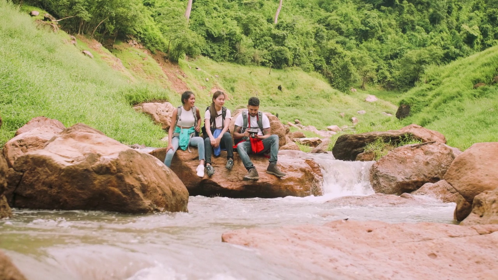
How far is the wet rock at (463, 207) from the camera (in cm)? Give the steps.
Edge pixels: (462, 196), (457, 221)
True size: about 37.8 cm
Size in the image = sqrt((462 - 457)^2 + (221 - 196)^2) = 25 px
Focal length: about 390 px
Distance = focal length * true size / size in the image = 390 * 37.8 / 25 = 589.7 cm
